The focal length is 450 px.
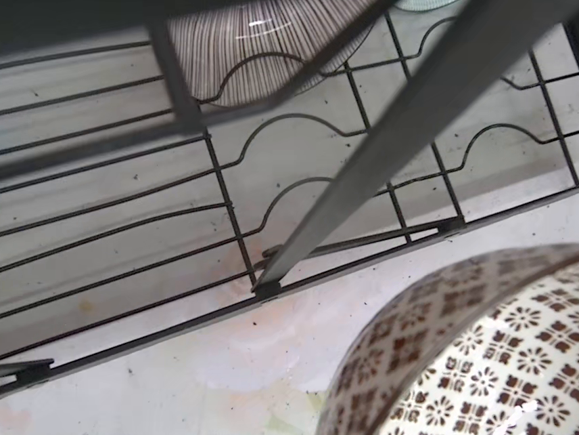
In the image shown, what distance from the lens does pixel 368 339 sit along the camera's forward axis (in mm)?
98

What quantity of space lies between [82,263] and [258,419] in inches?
4.75

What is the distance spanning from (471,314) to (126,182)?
22.2cm

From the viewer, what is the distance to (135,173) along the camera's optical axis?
261 mm

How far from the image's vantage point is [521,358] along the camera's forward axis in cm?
12.9

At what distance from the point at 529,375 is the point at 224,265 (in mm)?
169

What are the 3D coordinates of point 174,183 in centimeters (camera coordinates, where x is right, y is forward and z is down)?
(-6.3, 26.3, -1.6)

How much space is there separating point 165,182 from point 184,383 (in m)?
0.103

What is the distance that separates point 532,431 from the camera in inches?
5.20

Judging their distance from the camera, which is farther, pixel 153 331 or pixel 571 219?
pixel 571 219

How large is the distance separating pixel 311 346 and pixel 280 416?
3.9 cm

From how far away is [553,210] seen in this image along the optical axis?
30.2 cm

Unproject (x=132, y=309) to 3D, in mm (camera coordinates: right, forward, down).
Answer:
(-82, 245, 46)

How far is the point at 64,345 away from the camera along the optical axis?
23.6 centimetres

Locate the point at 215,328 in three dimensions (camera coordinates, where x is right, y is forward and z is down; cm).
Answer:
(-4.0, 25.0, 5.7)

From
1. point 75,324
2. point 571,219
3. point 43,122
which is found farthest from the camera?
point 571,219

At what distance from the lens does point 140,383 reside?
0.780 ft

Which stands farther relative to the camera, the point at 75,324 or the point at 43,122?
the point at 43,122

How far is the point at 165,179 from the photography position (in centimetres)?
26.3

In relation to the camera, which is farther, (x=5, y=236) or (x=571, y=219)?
(x=571, y=219)

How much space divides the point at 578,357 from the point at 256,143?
199 millimetres

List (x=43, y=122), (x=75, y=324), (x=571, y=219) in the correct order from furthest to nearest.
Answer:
1. (x=571, y=219)
2. (x=43, y=122)
3. (x=75, y=324)

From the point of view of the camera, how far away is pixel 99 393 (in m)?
0.234
